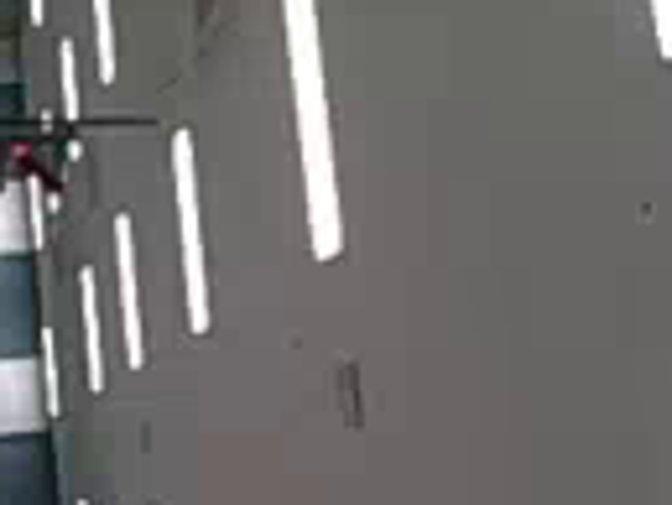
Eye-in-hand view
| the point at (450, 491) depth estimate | 3.72 m. |
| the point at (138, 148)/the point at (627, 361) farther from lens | The point at (138, 148). |
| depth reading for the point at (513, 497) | 3.33 m. |
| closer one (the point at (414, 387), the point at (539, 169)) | The point at (539, 169). |
